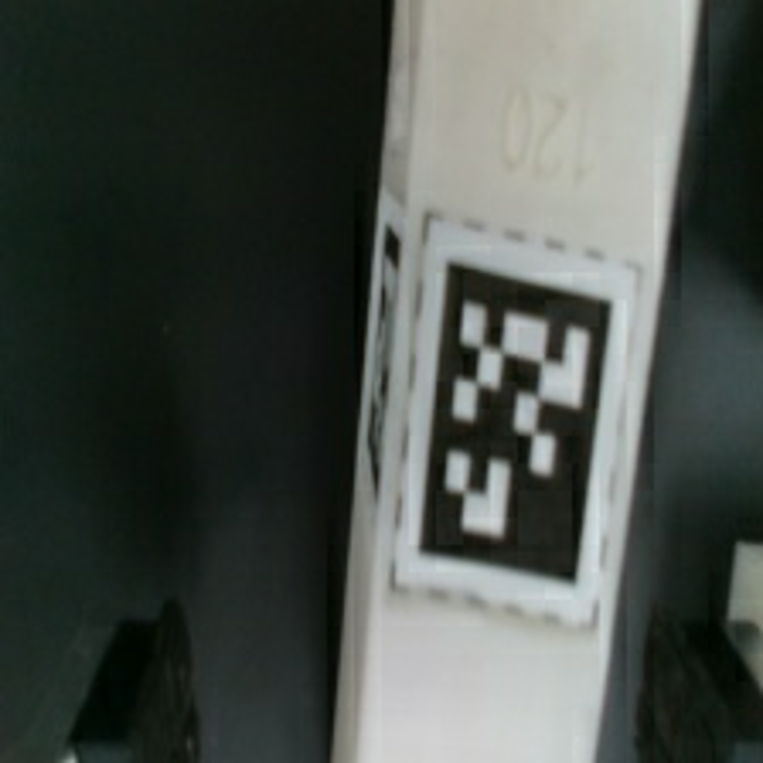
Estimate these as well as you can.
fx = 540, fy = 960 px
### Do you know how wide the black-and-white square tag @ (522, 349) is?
About 2.4cm.

